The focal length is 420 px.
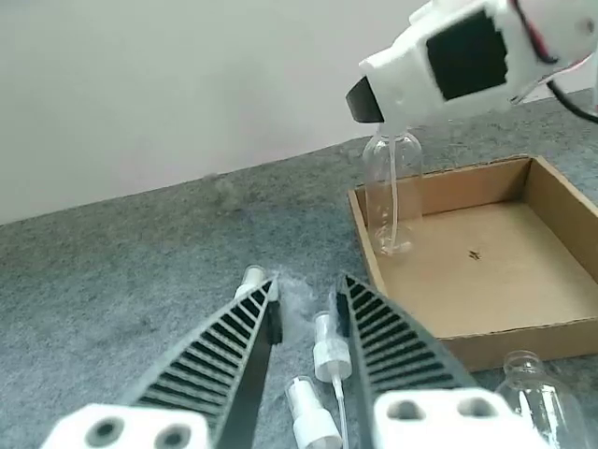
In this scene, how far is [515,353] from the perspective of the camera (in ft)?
0.78

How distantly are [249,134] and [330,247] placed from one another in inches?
6.88

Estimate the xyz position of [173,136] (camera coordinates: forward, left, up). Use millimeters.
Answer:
(443, 130, 92)

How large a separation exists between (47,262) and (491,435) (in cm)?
42.0

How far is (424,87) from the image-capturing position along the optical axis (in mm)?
171

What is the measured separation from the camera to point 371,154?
290 mm

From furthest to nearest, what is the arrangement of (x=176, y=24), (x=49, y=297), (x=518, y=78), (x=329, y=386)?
(x=176, y=24)
(x=49, y=297)
(x=329, y=386)
(x=518, y=78)

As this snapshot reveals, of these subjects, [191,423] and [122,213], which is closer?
[191,423]

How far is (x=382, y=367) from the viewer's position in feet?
0.30

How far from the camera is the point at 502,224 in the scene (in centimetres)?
33.9

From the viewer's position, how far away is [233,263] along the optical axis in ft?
1.16

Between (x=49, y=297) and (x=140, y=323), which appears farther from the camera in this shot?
(x=49, y=297)

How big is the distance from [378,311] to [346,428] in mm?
153

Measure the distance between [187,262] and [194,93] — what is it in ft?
0.57

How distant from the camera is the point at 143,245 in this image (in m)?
0.39

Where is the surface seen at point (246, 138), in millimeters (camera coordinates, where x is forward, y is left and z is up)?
(459, 56, 92)

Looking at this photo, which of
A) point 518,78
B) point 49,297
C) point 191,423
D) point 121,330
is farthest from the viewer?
point 49,297

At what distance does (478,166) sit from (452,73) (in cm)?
20.8

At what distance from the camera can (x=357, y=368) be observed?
0.311ft

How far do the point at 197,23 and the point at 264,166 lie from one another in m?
0.15

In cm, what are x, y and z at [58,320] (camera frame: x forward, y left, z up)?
(33.5, 18.9, -7.6)

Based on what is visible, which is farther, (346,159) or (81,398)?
(346,159)

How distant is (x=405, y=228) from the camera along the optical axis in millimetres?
338
